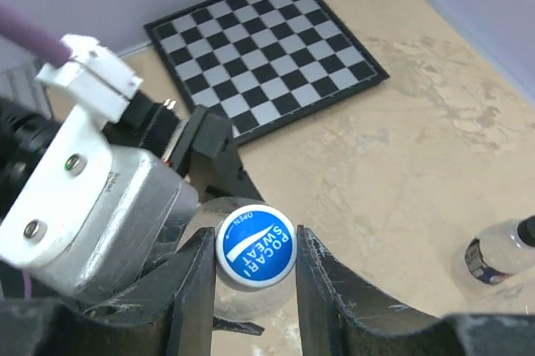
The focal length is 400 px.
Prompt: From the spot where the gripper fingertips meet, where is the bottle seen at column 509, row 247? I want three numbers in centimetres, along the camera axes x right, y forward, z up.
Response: [26.3, 26.4, -4.4]

